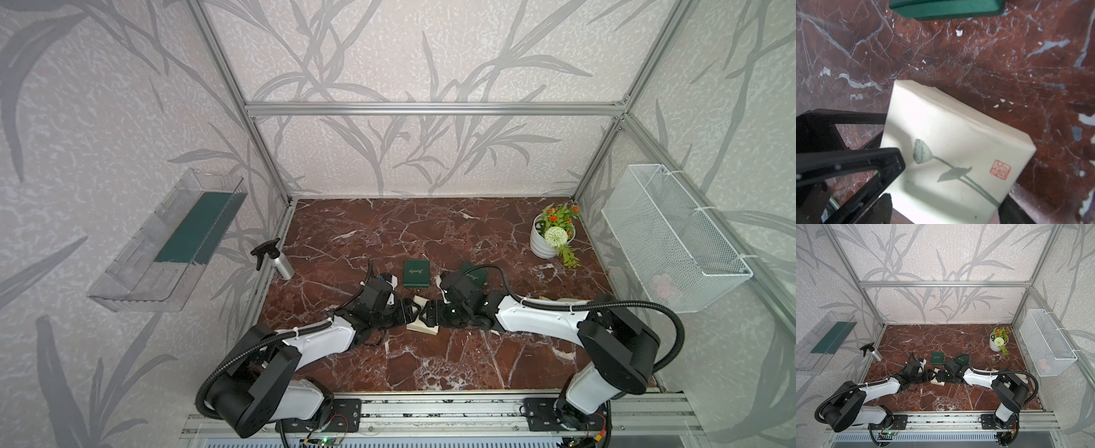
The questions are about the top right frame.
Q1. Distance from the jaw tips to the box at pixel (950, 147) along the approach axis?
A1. 0.3 inches

